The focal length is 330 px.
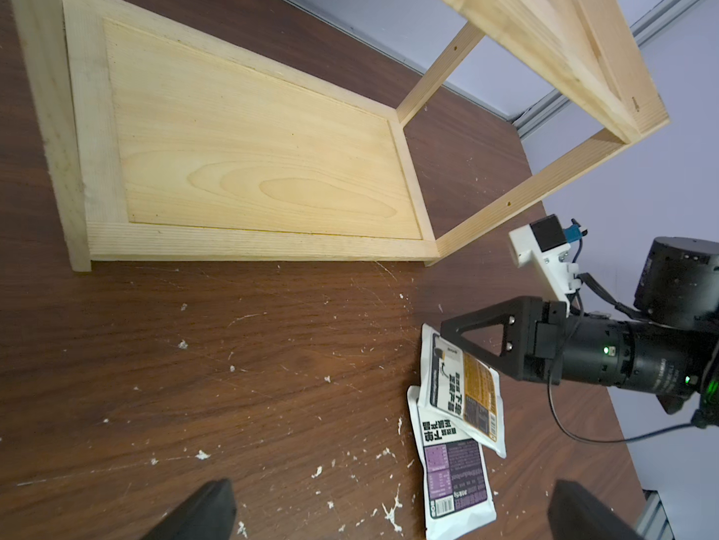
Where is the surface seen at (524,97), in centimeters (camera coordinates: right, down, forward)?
(32.9, -31.7, 65.7)

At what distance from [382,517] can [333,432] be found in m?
0.075

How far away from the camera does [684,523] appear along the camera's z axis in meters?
0.475

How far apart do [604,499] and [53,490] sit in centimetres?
59.7

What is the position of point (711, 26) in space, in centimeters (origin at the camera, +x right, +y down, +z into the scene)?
(54.8, -35.3, 50.2)

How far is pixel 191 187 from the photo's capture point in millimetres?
241

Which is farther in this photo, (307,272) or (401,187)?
(401,187)

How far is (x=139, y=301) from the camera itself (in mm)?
219

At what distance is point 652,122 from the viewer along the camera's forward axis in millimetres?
211

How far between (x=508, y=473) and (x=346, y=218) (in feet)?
1.012

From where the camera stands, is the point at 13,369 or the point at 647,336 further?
the point at 647,336

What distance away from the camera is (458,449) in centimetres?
29.8

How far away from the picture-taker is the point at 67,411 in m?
0.183

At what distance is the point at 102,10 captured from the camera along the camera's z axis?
25.1cm

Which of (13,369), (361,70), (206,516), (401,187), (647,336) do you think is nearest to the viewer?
(206,516)

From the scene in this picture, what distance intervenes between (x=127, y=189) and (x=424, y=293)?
0.879 feet

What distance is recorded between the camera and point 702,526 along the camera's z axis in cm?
45.7

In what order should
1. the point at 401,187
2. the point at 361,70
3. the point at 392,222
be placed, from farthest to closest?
the point at 361,70, the point at 401,187, the point at 392,222

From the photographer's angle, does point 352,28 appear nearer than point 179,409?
No

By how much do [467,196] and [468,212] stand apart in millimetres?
29

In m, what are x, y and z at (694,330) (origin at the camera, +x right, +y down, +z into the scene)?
(0.243, 0.041, 0.219)

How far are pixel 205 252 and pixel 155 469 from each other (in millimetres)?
123

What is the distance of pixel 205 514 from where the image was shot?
8.3 centimetres
